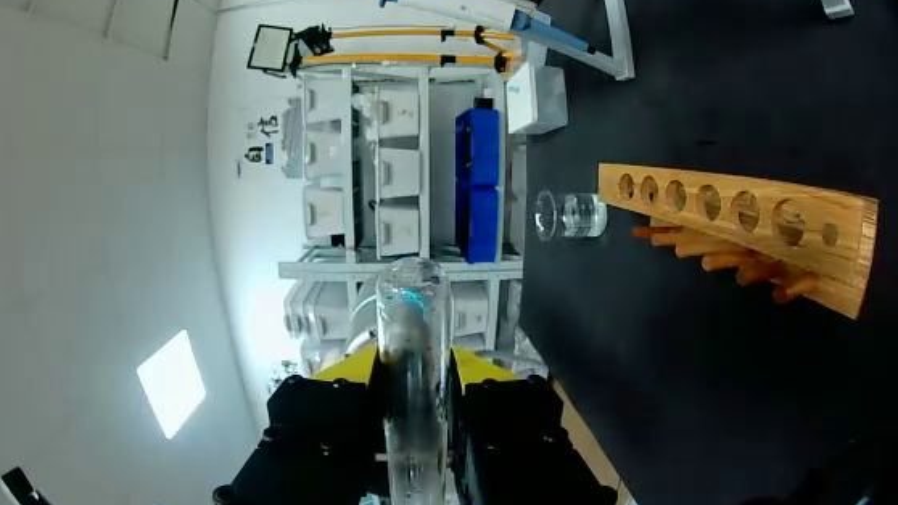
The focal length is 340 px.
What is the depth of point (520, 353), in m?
1.98
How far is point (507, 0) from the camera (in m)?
2.08
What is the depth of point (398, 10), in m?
2.13
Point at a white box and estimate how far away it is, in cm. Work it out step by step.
Location: (398, 179)
Opposite edges: (399, 150), (399, 197)
Span in the image = 197 − 150 = 47 px
Real span ≈ 24.4 cm
Distance = focal length × real span / span in the image = 340 × 24.4 / 47 = 176.5 cm
